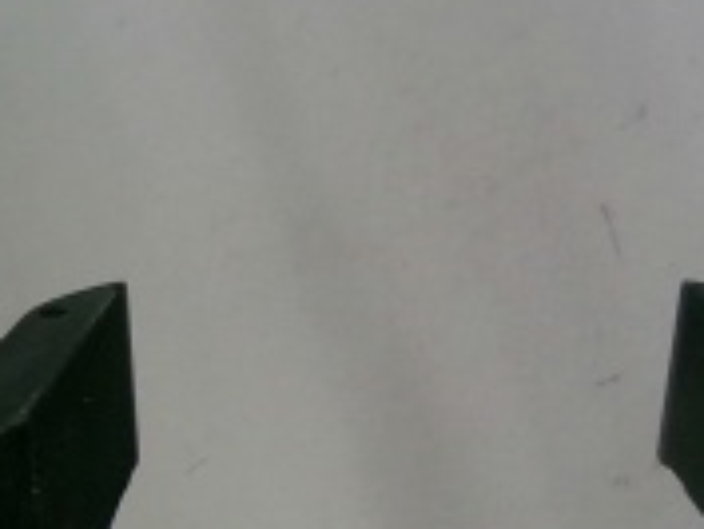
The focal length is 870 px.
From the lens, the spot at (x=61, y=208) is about 21.9 cm away.
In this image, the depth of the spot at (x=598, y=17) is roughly 22.6 cm.
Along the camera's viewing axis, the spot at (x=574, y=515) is 22.7 cm out.
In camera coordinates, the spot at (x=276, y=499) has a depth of 22.2 cm.
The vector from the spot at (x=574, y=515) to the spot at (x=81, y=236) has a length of 14.7 cm.
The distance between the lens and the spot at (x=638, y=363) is 22.7 cm.
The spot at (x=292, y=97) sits 22.1 cm from the camera.
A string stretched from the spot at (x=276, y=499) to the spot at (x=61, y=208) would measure 9.3 cm.
